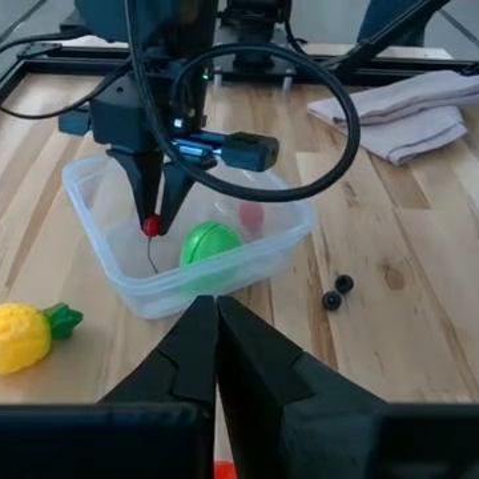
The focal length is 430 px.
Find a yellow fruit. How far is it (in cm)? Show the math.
Location: (9, 333)
Edges: (22, 305), (22, 367)
Apparent size = 367 - 305 = 62 px
Physical size ≈ 4.3 cm
Distance from the camera = focal length * physical size / apparent size = 430 * 4.3 / 62 = 29.8 cm
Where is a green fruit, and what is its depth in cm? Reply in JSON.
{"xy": [213, 238], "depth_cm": 34.9}
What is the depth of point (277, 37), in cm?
67.4
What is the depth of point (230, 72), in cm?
66.2
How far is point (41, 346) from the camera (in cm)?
30.3
